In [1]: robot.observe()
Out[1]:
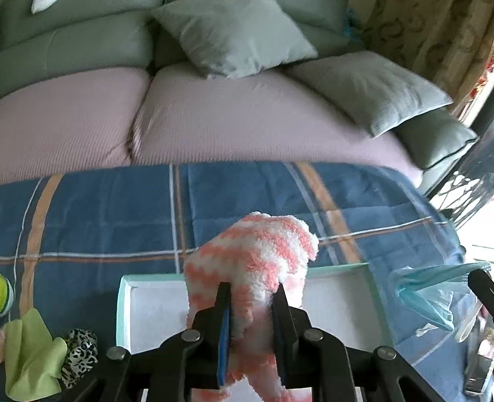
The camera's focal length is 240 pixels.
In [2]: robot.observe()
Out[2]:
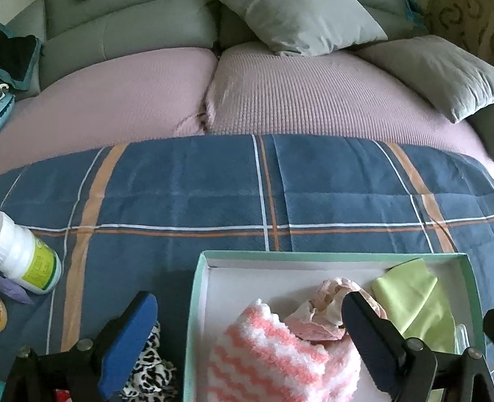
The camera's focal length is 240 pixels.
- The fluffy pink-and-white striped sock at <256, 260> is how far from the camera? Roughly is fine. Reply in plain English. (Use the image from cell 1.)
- It's 111 mm away.
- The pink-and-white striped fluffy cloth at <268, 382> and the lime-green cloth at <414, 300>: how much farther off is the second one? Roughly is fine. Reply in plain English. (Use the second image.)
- Around 54 mm deeper.
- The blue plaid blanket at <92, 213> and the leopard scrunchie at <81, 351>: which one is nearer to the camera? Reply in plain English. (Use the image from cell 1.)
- Closer: the leopard scrunchie
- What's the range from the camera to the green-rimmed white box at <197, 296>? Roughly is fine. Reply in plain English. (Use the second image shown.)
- It's roughly 171 mm from the lens.
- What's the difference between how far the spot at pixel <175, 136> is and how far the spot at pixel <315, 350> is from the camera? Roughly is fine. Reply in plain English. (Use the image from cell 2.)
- That's about 243 mm.
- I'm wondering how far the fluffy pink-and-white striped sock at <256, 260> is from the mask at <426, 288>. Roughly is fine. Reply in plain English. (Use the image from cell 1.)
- I'd say 145 mm.
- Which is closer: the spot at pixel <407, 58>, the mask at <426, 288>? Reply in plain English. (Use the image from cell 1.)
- The mask at <426, 288> is in front.
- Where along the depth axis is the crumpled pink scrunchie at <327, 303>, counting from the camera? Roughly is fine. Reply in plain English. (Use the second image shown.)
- Somewhere near 157 mm.
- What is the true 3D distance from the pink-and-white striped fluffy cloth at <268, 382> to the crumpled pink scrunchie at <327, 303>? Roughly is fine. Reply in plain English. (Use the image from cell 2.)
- Straight line: 70 mm.
